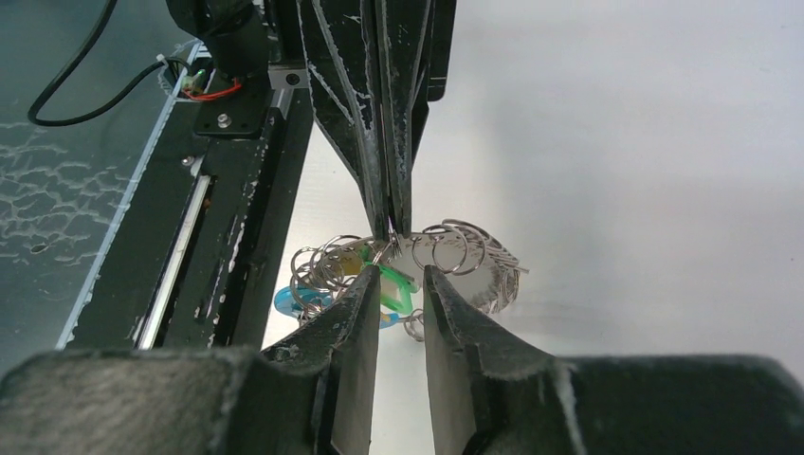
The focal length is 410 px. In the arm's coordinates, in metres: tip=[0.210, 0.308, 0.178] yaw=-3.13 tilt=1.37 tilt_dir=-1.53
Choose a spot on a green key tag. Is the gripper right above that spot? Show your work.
Green key tag: pixel (391, 287)
Spot straight below the gripper: (426, 358)
Gap right in the picture: about -0.006 m
Gap up in the picture: about 0.002 m
Picture right, in the arm's axes = (cos(yaw), sin(yaw)) = (cos(-3.13), sin(-3.13)) = (-1.000, -0.012)
Picture up, in the arm's axes = (-sin(yaw), cos(yaw)) = (0.012, -1.000)
Move = gap right * picture right + gap up * picture up = -0.006 * (-1.000, -0.012) + 0.002 * (0.012, -1.000) = (0.006, -0.002) m
Target = tip + move = (0.210, 0.308) + (0.006, -0.002) = (0.216, 0.306) m
Length of the move = sqrt(0.006^2 + (-0.002)^2) = 0.006 m
Lined up (within 0.02 m)? 0.006 < 0.02, so yes
